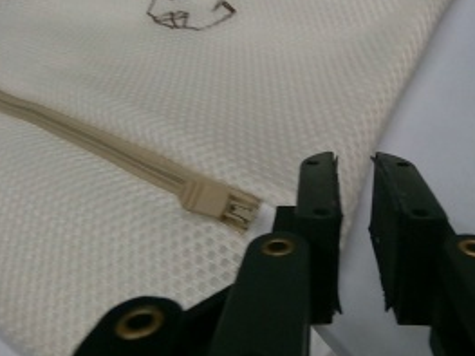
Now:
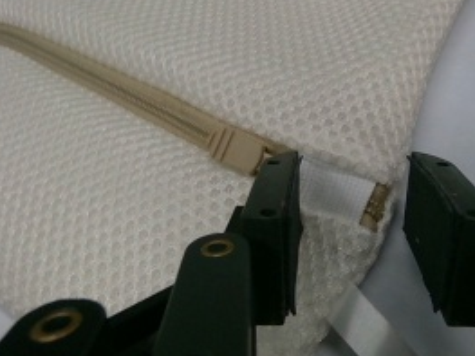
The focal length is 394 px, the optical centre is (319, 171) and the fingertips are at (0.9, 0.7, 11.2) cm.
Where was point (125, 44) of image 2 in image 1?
[128, 117]
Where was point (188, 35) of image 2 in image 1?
[178, 109]
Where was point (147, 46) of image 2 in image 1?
[145, 118]
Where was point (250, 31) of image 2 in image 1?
[230, 108]
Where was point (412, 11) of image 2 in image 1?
[362, 96]
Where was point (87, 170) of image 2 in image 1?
[86, 224]
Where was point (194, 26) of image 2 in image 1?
[184, 103]
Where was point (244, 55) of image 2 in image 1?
[224, 125]
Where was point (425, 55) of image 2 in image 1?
[374, 127]
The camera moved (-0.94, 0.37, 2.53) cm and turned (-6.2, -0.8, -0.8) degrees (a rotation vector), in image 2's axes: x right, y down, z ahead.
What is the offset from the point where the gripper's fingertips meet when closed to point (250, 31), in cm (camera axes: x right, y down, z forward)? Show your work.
Same point in image 1: (230, 108)
Lens distortion: small
With the camera's turn undone = (230, 108) rotated by (6.2, 0.8, 0.8) degrees = (235, 62)
Disparity in y = 62 − 31 = 31 px
Pixels from centre = 62 − 171 = -109 px
Depth = (focal length × move down − pixels from centre × move ahead) ÷ disparity = (394 × 0.37 − (-109) × 2.53) ÷ 31 = (145.78 − (-275.77)) ÷ 31 = 421.55 ÷ 31 = 13.6 cm
Right of the camera = (x − centre x) × depth ÷ focal length = (250 − 319) × 13.6 ÷ 394 = -2.4 cm
Down from the camera = (y − centre y) × depth ÷ focal length = (31 − 171) × 13.6 ÷ 394 = -4.8 cm
From the fingertips = (right, down, depth) − fingertips = (-2.4, -4.8, 13.6) − (0.9, 0.7, 11.2) = (-3.3, -5.5, 2.4) cm
Would closing now pinch that exact spot? no
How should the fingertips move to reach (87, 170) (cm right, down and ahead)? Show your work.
Same point in image 1: (86, 224)
Lens distortion: small
With the camera's turn undone = (86, 224) rotated by (6.2, 0.8, 0.8) degrees = (95, 178)
Disparity in x = 95 − 87 = 8 px, too small to triangulate
Estimated depth ≈ 11.6 cm
Right of the camera = (x − centre x) × depth ÷ focal length = (87 − 319) × 11.6 ÷ 394 = -6.8 cm
Down from the camera = (y − centre y) × depth ÷ focal length = (170 − 171) × 11.6 ÷ 394 = 0.0 cm
From the fingertips = (right, down, depth) − fingertips = (-6.8, 0.0, 11.6) − (0.9, 0.7, 11.2) = (-7.7, -0.7, 0.4) cm
Would closing now pinch that exact spot? no
